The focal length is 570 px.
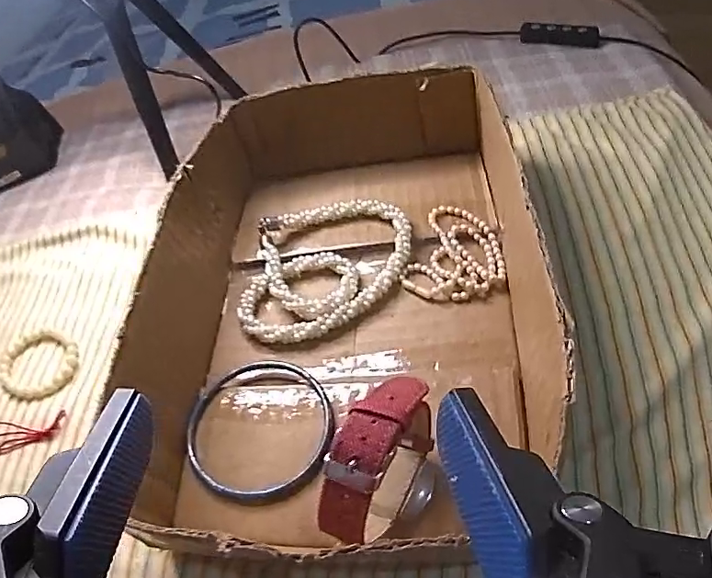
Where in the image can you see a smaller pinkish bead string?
[458,255]

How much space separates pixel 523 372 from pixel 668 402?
0.070 meters

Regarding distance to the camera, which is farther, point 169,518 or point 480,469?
point 169,518

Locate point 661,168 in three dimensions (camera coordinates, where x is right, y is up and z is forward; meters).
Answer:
(0.186, 0.068, 0.301)

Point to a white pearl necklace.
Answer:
[325, 276]

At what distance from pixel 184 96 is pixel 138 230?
0.670 feet

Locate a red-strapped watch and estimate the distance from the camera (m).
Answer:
(373, 459), 0.175 m

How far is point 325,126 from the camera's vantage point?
0.348 m

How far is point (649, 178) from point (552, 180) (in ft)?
0.198

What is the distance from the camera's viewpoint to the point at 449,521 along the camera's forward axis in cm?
21.0

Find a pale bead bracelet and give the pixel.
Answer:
[42, 365]

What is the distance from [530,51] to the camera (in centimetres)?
43.0

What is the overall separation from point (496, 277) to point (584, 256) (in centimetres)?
5.1

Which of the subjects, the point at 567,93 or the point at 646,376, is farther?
the point at 567,93

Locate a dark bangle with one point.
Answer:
(261, 443)

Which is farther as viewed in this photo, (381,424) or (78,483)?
(381,424)

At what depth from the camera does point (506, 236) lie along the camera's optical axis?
0.931 ft

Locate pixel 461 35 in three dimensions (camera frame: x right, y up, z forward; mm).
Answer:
(99, 225, 467)

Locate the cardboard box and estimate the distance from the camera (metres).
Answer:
(500,138), 0.275 metres

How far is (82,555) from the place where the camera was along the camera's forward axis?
7.1 centimetres

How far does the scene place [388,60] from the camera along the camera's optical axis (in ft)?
1.517

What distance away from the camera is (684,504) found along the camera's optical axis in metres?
0.194

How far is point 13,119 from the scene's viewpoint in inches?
17.39
